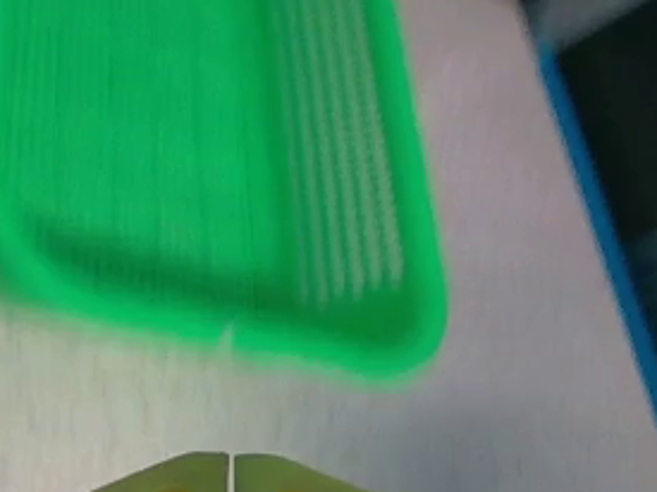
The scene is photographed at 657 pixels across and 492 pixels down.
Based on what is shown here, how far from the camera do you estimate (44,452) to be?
410 mm

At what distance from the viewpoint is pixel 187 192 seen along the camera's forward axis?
20.60 inches

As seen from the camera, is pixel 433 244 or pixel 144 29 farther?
pixel 144 29

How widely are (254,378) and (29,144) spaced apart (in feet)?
0.572

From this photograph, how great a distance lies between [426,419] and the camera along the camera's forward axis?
0.603 metres

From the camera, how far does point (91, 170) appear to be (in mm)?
480

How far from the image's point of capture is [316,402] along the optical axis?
1.774 ft

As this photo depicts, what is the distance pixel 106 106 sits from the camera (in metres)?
0.504

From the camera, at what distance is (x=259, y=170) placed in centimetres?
57.0

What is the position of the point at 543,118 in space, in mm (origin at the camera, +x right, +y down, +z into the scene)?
(197, -120, 885)

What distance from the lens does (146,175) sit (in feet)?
1.660

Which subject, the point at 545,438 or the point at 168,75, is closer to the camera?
the point at 168,75

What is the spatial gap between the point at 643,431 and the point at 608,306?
10.4 cm

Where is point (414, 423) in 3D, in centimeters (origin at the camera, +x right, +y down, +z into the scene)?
(5.1, 10.8, 59.2)

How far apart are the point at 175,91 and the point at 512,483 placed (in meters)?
0.335

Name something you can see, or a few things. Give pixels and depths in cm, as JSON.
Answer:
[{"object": "green basket", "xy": [175, 68], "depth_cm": 55.5}]

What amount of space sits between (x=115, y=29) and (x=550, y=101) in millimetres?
520

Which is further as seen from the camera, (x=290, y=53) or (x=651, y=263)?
(x=651, y=263)
